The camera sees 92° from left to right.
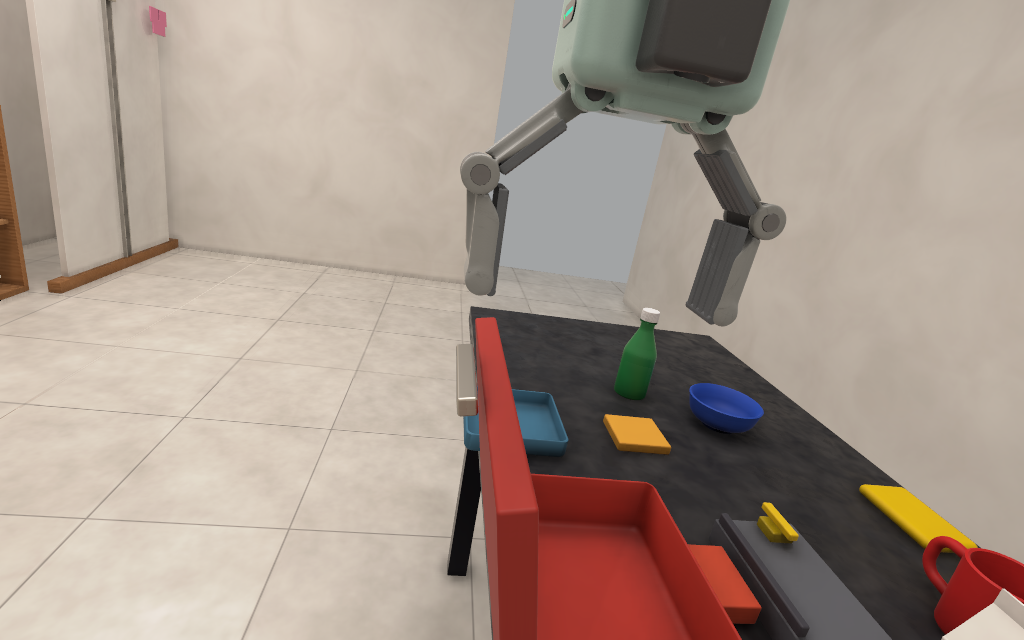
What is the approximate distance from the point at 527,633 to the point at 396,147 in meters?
3.690

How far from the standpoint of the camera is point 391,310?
3.124m

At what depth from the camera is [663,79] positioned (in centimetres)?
17.2

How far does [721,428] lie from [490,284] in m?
0.650

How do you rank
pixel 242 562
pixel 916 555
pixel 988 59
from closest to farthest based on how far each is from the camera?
pixel 916 555
pixel 242 562
pixel 988 59

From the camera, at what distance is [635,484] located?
0.507m

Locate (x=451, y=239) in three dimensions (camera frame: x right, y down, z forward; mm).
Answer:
(-463, -616, 3819)

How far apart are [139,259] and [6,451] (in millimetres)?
2075

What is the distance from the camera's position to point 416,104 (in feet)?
11.393

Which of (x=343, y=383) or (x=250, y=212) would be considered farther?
(x=250, y=212)

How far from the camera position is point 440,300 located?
3475 millimetres

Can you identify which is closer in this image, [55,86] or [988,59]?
[988,59]

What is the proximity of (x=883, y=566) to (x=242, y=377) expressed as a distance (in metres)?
2.163

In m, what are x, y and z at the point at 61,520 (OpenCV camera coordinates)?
(-1.150, 0.512, 1.273)

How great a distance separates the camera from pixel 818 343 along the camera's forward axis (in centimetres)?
205.8

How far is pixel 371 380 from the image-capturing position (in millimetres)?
2233

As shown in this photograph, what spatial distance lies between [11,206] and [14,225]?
91 millimetres

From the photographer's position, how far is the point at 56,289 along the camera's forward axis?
2.540 metres

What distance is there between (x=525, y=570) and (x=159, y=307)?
3.007 m

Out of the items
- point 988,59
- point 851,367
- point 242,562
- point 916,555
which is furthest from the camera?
point 851,367

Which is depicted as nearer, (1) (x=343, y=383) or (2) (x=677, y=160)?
(1) (x=343, y=383)

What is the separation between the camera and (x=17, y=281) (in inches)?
97.74

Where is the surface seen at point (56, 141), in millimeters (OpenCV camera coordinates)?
(-2218, -869, 2429)
